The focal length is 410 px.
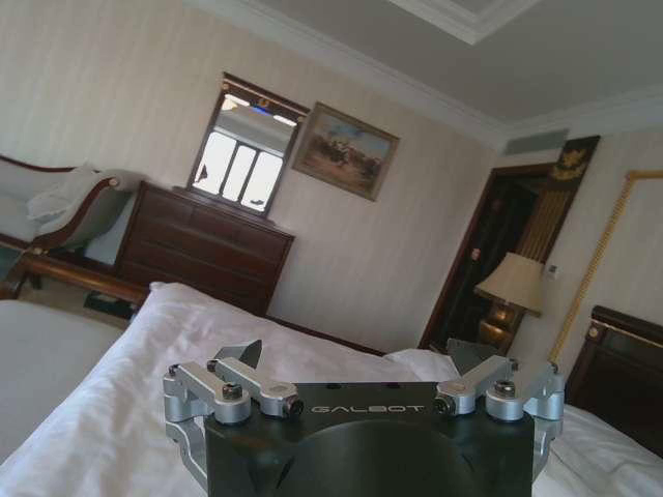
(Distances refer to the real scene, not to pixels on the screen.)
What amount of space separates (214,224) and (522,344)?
7.363 ft

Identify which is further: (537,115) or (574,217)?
(537,115)

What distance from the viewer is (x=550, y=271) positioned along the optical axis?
2630mm

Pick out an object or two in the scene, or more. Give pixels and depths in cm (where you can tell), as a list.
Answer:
- framed painting [344,149]: 347.8 cm
- dark dresser [198,249]: 293.9 cm
- lamp [513,285]: 246.6 cm
- mirror [243,156]

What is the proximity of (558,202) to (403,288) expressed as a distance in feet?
4.971

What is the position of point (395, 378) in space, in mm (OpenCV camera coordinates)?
(243, 484, 1587)

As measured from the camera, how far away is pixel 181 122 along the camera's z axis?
321.2 cm

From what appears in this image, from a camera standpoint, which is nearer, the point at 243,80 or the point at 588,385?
the point at 588,385

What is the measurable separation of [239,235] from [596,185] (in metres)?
2.384

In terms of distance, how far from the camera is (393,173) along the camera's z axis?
360.4 cm

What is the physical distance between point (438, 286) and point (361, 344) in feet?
2.994

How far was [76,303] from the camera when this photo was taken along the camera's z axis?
2.641 metres

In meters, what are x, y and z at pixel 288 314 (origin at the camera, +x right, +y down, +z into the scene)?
(-0.391, 0.533, 3.622)

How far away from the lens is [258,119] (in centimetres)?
328.3

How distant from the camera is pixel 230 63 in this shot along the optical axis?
3214 millimetres

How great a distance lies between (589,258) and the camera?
7.781 ft

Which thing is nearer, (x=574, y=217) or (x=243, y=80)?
(x=574, y=217)

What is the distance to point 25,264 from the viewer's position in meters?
1.432
